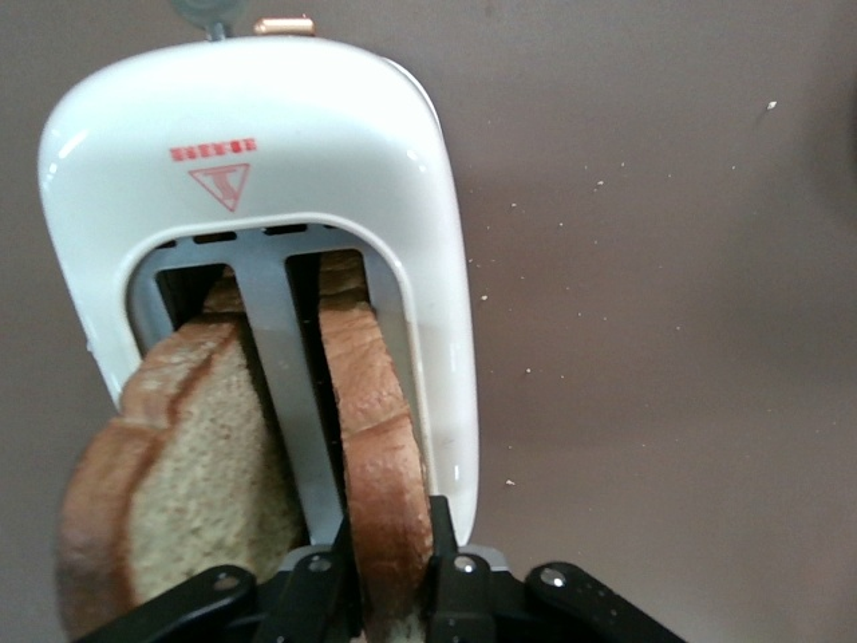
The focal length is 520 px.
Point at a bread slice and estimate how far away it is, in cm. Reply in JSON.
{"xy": [374, 456], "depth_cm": 12.6}
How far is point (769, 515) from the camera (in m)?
0.432
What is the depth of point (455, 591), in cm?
10.5
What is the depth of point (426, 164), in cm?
15.2
